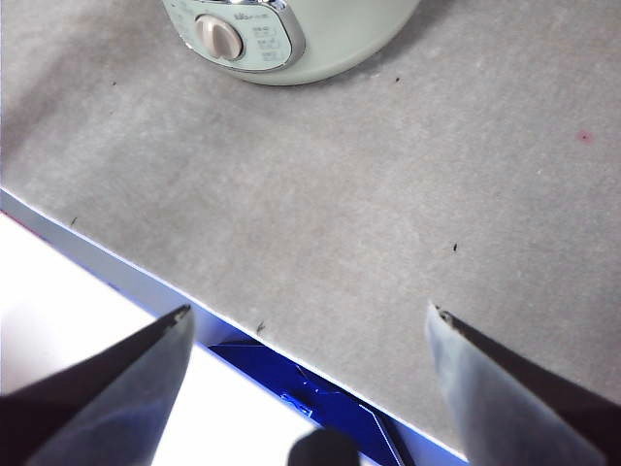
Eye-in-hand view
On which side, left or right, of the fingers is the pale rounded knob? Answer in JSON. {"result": "left"}
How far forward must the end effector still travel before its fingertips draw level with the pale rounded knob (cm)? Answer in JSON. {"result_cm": 24.6}
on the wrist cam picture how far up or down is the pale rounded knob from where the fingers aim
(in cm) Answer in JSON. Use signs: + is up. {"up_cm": 9.0}
